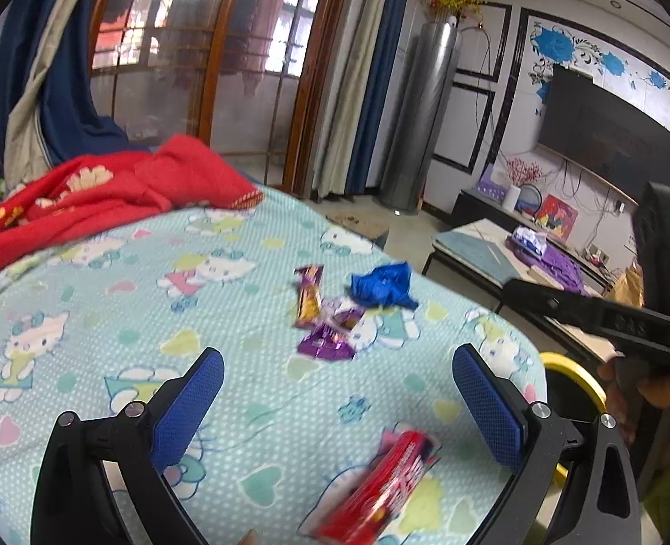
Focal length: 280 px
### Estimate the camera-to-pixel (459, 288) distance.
88.8 cm.

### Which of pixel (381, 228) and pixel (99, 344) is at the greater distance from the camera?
Pixel (381, 228).

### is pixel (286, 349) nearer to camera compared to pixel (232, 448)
Nope.

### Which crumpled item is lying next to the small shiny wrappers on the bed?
the crumpled blue item

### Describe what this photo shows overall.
A black gripper with two blue-padded fingers reaches over a bed covered in a pale blue cartoon-print sheet, where small wrappers, a crumpled blue item and a red cylindrical item are lying. A second black gripper arm comes in from the right. Behind the bed is a living area with a wall-mounted television, a cluttered table, curtains and wood-framed glass doors.

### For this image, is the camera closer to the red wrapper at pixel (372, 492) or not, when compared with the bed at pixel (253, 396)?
Yep.

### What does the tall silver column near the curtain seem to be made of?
metal, or something with a metallic finish

